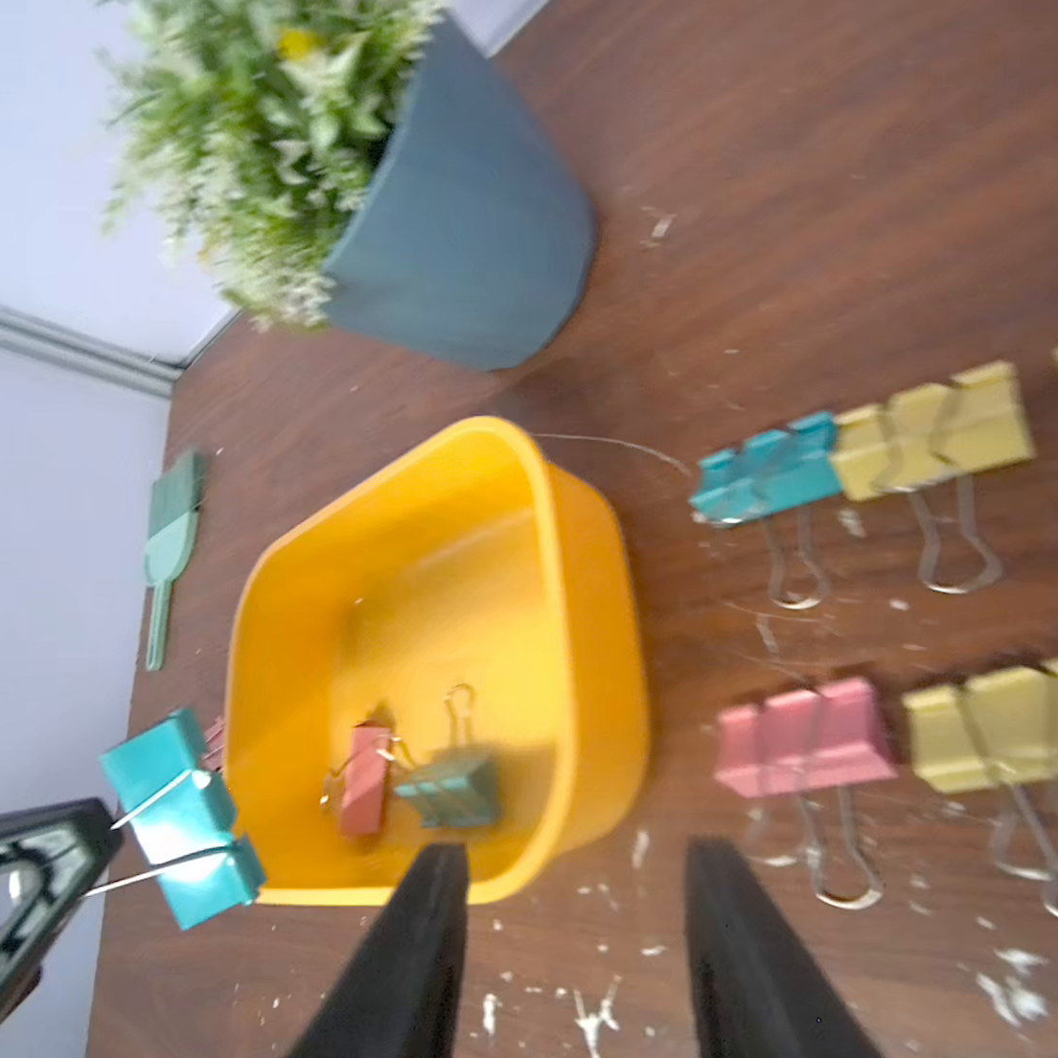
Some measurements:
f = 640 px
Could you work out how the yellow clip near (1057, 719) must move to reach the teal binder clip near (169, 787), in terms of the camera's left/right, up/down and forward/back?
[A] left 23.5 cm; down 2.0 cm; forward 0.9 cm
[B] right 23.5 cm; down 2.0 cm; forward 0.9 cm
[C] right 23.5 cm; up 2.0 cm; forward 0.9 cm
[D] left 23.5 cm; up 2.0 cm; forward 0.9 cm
[A] left 23.5 cm; down 2.0 cm; forward 0.9 cm

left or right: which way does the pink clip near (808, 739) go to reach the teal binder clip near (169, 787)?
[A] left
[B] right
[A] left

